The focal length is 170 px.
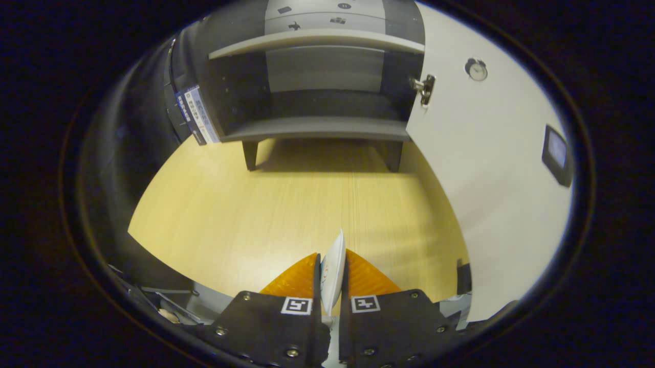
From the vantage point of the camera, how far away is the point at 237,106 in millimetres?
269

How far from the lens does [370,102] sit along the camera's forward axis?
1.268 ft

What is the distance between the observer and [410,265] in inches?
9.64

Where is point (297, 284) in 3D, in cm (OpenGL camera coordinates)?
(-2.1, -6.5, -8.6)

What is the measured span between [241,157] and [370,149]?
13.61 inches

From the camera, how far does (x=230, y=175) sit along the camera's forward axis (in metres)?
0.359

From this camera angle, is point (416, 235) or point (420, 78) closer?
point (420, 78)

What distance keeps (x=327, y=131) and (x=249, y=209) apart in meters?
0.227

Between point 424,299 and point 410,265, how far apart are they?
0.226 m

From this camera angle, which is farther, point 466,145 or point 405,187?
point 405,187

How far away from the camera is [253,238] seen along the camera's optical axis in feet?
0.892

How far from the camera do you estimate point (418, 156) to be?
15.89 inches

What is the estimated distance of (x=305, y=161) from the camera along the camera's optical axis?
387 millimetres

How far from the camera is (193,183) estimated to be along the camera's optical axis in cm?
34.1

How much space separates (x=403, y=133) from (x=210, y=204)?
441 mm

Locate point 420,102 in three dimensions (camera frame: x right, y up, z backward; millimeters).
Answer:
(142, 160, -201)

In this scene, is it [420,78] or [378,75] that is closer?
[420,78]
